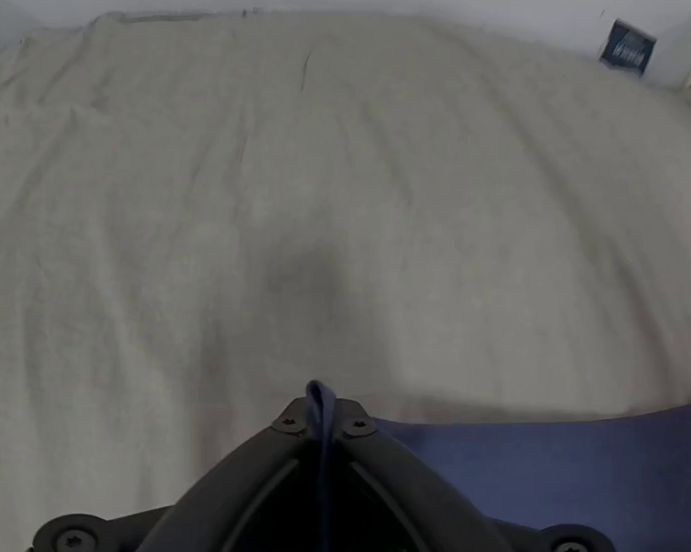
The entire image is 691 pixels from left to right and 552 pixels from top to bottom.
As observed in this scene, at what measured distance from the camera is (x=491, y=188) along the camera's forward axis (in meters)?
0.266

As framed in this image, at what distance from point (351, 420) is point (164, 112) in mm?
328

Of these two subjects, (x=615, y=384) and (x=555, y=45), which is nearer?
(x=615, y=384)

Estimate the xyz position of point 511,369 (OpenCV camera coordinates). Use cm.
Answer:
(9.4, 5.5, 18.6)

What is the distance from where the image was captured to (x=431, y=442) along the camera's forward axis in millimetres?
161

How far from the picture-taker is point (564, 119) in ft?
1.190

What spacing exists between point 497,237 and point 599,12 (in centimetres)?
83.7

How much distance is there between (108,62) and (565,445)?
628 mm

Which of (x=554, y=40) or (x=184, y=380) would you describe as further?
(x=554, y=40)

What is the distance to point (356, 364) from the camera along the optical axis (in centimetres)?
18.1

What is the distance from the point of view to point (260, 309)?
0.191 metres

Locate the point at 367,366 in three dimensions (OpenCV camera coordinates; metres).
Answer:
(0.011, 0.047, 0.180)

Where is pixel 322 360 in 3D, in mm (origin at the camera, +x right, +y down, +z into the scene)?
(-11, 44, 180)

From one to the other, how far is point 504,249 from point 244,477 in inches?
8.66

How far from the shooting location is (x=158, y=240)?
20.7cm

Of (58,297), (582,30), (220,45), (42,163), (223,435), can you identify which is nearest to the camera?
(223,435)

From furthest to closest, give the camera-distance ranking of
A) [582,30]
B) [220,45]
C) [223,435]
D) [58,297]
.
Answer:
[582,30] > [220,45] > [58,297] > [223,435]

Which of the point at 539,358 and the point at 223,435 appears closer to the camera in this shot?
the point at 223,435

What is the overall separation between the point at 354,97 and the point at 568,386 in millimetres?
311

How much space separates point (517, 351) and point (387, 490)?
0.156m

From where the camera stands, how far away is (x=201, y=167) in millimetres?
249

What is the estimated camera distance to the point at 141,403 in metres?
0.154

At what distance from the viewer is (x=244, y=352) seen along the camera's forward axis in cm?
17.7
